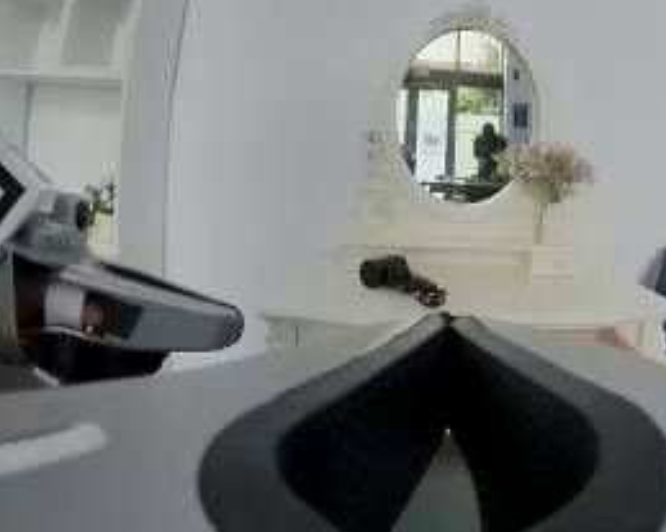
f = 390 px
Find which of the spot at (374, 469) and the spot at (104, 242) lies farther from the camera.
spot at (104, 242)

How far from the camera would you say the dressing table near (474, 301) is (meters)? Round it. Leave out the unit. Write None for anything that's not in the picture.
0.90

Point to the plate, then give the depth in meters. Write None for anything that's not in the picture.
None

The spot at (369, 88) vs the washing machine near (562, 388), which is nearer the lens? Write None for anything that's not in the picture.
None

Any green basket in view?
no

What depth does the camera see the spot at (430, 340) at (meters)? Round it. Leave out the unit.
0.11

